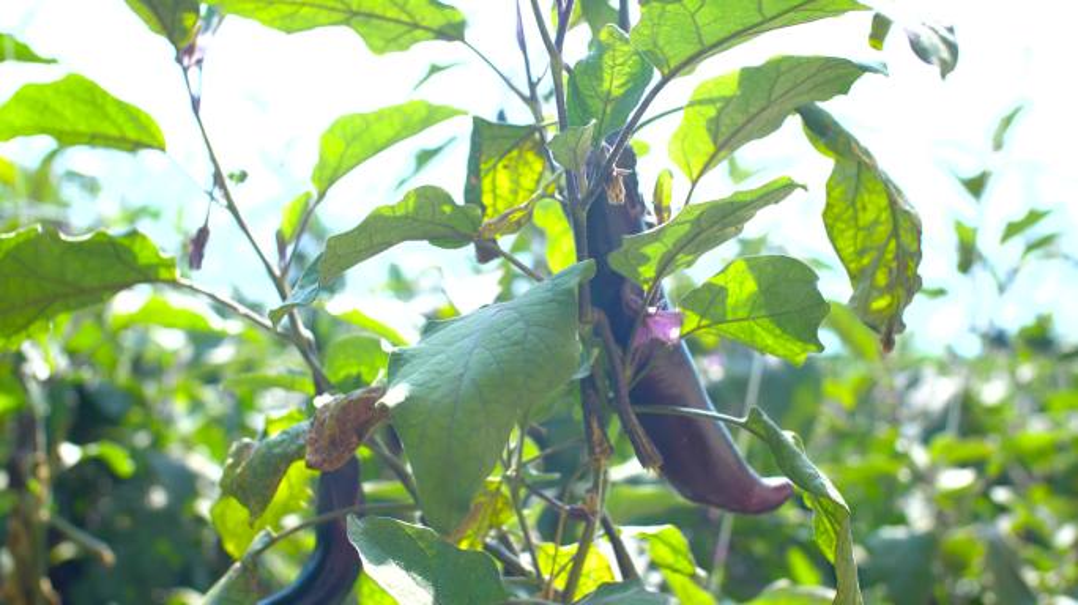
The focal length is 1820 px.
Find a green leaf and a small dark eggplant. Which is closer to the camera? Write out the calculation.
Green leaf: pixel (481, 388), depth ≈ 80.6 cm
Small dark eggplant: pixel (670, 374), depth ≈ 101.2 cm
Depths: 80.6 < 101.2
Closer: green leaf
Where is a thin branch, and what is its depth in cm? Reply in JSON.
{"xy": [230, 306], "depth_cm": 106.9}
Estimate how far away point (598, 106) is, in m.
0.969
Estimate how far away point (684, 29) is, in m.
0.946
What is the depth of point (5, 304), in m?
1.089
